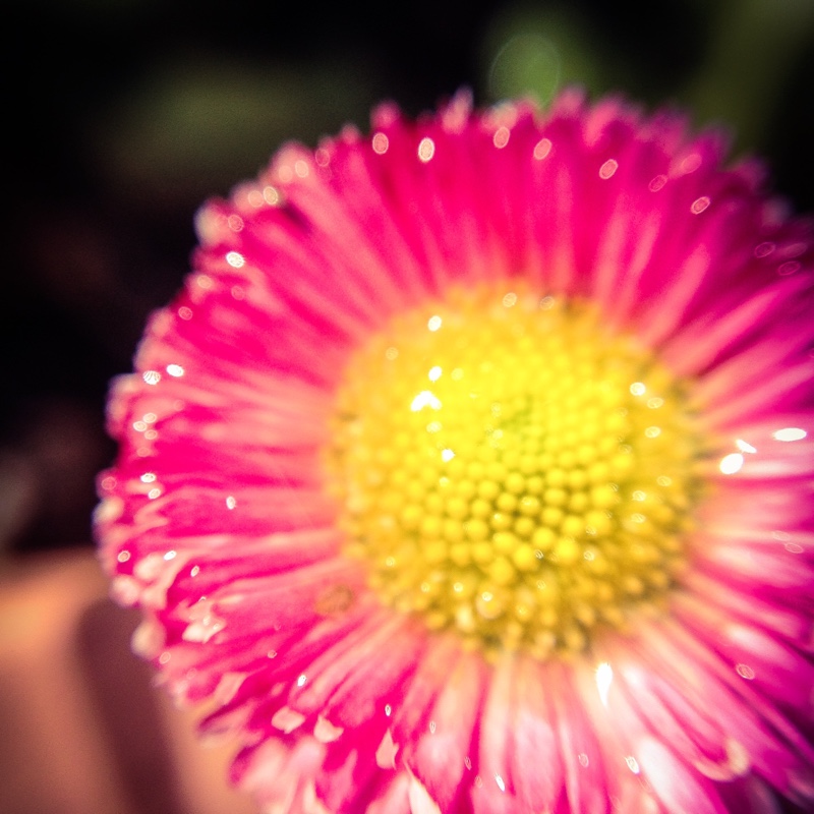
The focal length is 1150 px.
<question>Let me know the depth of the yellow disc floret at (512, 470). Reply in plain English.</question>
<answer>The yellow disc floret at (512, 470) lies at roughly 3.8 centimeters from the camera.</answer>
